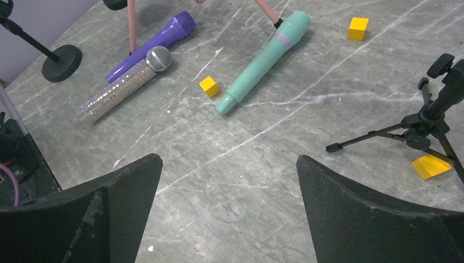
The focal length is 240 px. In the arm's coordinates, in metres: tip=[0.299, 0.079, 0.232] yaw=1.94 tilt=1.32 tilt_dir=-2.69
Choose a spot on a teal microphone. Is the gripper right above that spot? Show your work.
Teal microphone: pixel (292, 29)
Spot straight below the gripper: (275, 206)
Gap right in the picture ≈ 0.054 m
Gap up in the picture ≈ 0.291 m
Picture right, in the arm's axes = (cos(yaw), sin(yaw)) = (cos(1.94), sin(1.94)) = (-0.361, 0.933)
Picture up, in the arm's axes = (-sin(yaw), cos(yaw)) = (-0.933, -0.361)
Move = gap right * picture right + gap up * picture up = 0.054 * (-0.361, 0.933) + 0.291 * (-0.933, -0.361) = (-0.291, -0.055) m
Target = tip + move = (0.299, 0.079) + (-0.291, -0.055) = (0.008, 0.024) m
Distance to move = sqrt((-0.291)^2 + (-0.055)^2) = 0.296 m
Lined up (within 0.02 m)? 0.296 >= 0.02, so no
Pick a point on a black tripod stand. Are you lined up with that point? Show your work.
Black tripod stand: pixel (424, 123)
Spot straight below the gripper: (275, 206)
Gap right in the picture ≈ 0.179 m
Gap up in the picture ≈ 0.071 m
Picture right, in the arm's axes = (cos(yaw), sin(yaw)) = (cos(1.94), sin(1.94)) = (-0.361, 0.933)
Picture up, in the arm's axes = (-sin(yaw), cos(yaw)) = (-0.933, -0.361)
Move = gap right * picture right + gap up * picture up = 0.179 * (-0.361, 0.933) + 0.071 * (-0.933, -0.361) = (-0.131, 0.141) m
Target = tip + move = (0.299, 0.079) + (-0.131, 0.141) = (0.168, 0.220) m
Distance to move = sqrt((-0.131)^2 + 0.141^2) = 0.192 m
Lined up (within 0.02 m)? 0.192 >= 0.02, so no
